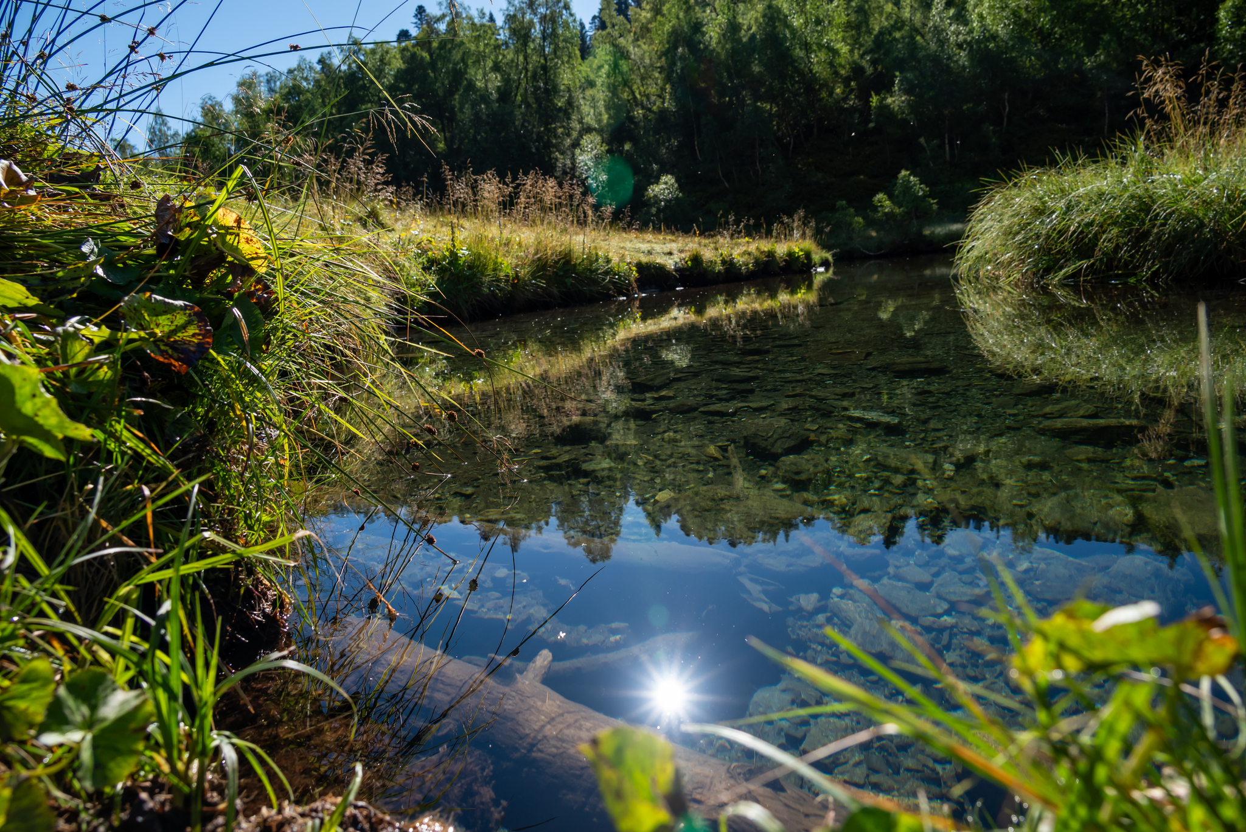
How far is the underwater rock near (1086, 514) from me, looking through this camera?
Close to 216.5 centimeters.
